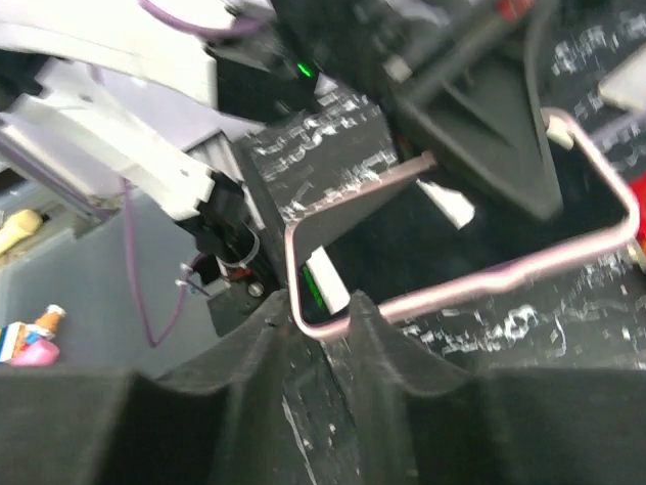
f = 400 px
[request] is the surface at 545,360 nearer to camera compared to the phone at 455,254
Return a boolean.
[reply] False
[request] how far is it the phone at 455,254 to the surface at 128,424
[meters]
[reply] 0.163 meters
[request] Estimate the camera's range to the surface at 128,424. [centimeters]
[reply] 3.4 centimeters
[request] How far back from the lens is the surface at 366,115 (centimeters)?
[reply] 69.0 centimeters
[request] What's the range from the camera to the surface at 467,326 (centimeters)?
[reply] 45.0 centimeters
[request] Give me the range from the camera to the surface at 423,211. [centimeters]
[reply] 19.8 centimeters
